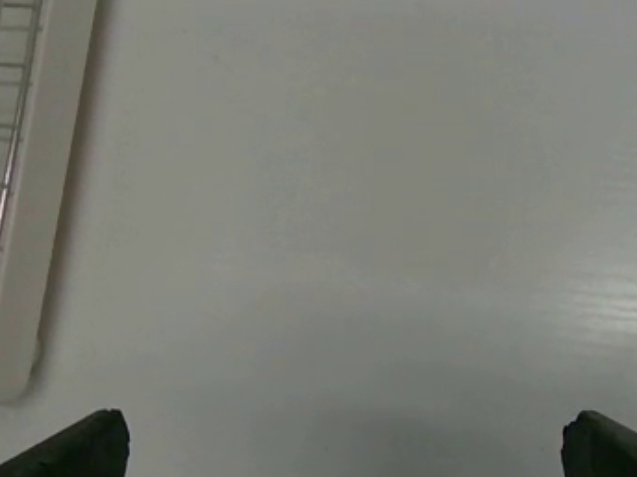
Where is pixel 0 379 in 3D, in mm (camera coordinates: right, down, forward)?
(-159, 71, 366)

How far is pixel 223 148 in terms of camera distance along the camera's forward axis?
37.5cm

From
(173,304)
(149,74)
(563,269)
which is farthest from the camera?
(149,74)

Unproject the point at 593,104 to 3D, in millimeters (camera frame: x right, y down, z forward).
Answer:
(115, -56, 306)

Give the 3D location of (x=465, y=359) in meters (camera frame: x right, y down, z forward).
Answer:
(0.064, 0.052, 0.309)

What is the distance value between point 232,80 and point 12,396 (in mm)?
197

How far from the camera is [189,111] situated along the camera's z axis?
0.387 m

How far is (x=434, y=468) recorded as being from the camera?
0.307m

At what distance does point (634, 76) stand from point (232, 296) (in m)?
0.206

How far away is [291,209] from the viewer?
35.5 centimetres

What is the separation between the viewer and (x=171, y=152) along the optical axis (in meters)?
0.388

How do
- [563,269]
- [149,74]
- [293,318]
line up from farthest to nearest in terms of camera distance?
[149,74] → [293,318] → [563,269]

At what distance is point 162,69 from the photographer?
15.69 inches

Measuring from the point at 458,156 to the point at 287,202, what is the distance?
85 mm

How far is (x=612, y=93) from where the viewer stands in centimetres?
30.3

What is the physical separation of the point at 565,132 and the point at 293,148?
0.127 meters

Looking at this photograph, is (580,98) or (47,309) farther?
(47,309)

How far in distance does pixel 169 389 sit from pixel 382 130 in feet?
0.544

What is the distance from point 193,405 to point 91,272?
3.77 inches

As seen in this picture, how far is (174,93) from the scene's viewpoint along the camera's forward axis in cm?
39.2

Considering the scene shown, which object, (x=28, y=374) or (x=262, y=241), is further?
(x=28, y=374)

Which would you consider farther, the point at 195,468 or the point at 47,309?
the point at 47,309

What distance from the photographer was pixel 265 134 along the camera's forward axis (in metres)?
0.367
